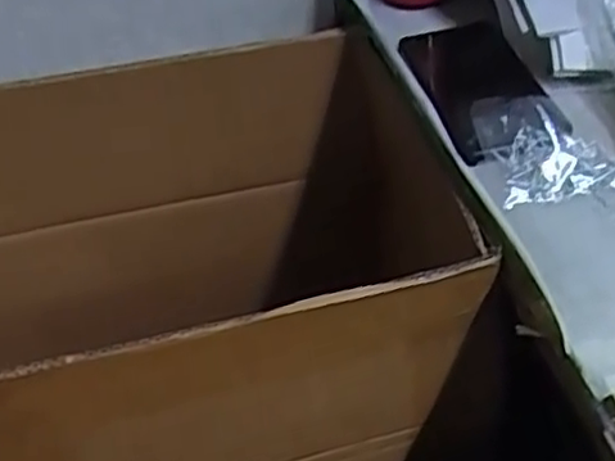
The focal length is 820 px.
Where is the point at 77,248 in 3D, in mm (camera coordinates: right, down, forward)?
(-228, 18, 823)

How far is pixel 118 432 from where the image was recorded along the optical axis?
0.496 m

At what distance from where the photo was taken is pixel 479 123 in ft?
1.887

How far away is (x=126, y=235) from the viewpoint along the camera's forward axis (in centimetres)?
82.9

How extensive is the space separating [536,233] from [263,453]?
9.17 inches

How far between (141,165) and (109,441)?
336 millimetres

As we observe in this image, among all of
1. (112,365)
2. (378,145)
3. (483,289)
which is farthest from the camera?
(378,145)

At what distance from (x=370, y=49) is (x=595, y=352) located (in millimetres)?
438

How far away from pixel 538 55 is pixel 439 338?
252mm

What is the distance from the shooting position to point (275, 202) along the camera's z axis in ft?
2.788

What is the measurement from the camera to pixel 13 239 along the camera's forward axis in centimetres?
79.6

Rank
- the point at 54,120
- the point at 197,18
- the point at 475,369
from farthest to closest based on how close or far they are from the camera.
the point at 197,18 > the point at 54,120 > the point at 475,369

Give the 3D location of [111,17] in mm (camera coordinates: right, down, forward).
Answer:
(-176, -191, 741)

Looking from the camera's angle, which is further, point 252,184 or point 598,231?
point 252,184

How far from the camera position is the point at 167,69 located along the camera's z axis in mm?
715

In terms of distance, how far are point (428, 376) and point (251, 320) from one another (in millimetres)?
145

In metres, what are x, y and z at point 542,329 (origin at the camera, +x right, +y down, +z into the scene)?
(0.132, 0.056, 0.455)

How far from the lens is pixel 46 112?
707 millimetres

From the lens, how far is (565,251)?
488mm

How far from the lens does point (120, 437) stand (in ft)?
1.641

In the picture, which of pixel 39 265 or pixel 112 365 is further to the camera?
pixel 39 265

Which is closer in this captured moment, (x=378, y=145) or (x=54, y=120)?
(x=54, y=120)

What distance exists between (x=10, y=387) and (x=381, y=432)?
0.255 m
